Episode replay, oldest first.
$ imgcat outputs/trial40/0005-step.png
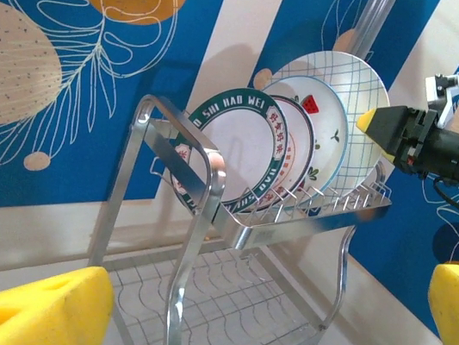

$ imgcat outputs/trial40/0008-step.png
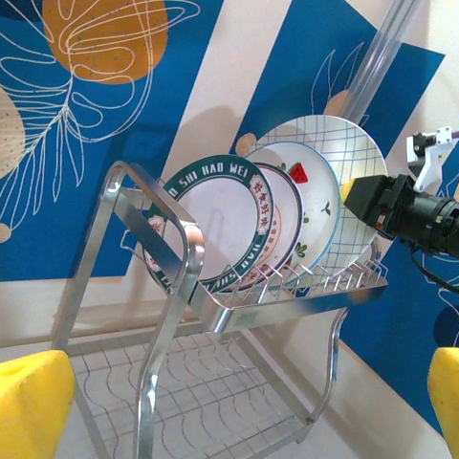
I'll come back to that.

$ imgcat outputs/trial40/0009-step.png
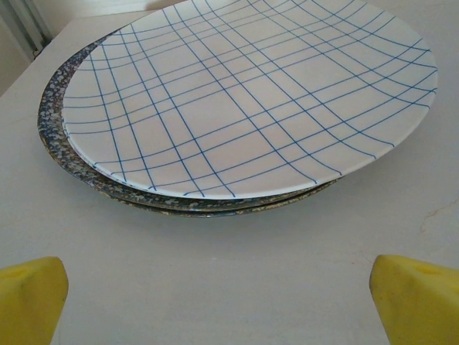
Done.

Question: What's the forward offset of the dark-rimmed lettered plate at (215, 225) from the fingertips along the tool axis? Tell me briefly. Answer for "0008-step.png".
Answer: About 13.2 inches along the axis.

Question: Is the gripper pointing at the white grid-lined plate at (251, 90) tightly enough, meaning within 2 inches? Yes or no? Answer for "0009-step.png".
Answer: yes

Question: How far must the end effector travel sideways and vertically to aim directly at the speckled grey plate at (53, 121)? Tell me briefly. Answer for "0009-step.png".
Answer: 4.4 inches to the left and 0.2 inches up.

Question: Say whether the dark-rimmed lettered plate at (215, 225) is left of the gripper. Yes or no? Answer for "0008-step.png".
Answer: yes

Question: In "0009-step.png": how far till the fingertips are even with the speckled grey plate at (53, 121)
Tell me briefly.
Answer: 5.1 inches forward.

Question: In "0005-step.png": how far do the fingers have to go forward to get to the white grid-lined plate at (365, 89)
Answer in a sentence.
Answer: The white grid-lined plate at (365, 89) is 16.3 inches ahead.

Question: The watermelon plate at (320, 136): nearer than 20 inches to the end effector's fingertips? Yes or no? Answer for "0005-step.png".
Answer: yes

